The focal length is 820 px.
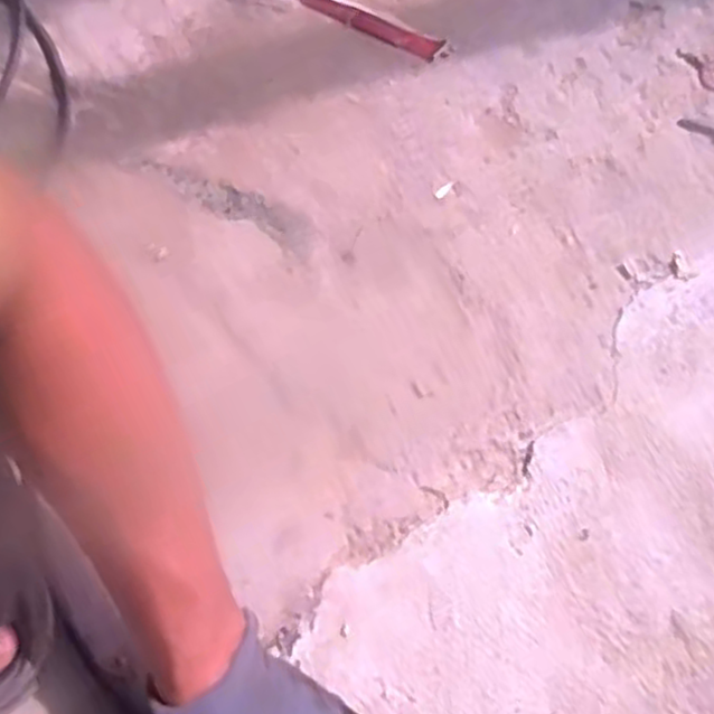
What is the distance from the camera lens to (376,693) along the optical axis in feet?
1.752

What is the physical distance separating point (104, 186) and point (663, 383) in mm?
441

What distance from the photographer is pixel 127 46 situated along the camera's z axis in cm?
66.0

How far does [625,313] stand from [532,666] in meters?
0.259

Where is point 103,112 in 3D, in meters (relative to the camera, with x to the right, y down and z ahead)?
(-0.199, -0.192, 0.644)

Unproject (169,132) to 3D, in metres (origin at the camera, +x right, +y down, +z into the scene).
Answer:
(-0.146, -0.175, 0.639)

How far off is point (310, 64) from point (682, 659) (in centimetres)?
52.3

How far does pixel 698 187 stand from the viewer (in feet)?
2.116

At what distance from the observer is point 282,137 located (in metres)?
0.641

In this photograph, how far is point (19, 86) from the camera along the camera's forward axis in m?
0.641

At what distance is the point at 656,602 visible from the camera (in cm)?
56.6

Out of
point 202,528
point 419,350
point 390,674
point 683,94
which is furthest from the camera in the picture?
point 683,94

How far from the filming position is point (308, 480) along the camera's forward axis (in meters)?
0.567

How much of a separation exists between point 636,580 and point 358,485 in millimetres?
202

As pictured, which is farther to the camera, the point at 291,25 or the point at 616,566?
the point at 291,25

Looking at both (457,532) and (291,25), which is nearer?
(457,532)

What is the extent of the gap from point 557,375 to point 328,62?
1.024ft

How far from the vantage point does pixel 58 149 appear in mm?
629

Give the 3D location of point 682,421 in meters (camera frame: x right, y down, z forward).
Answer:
(0.236, 0.046, 0.594)

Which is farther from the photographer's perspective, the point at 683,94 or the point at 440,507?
the point at 683,94

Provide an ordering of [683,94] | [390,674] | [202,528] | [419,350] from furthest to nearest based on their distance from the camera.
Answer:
1. [683,94]
2. [419,350]
3. [390,674]
4. [202,528]

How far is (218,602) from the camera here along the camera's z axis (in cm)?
43.0

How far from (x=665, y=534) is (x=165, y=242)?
16.43 inches
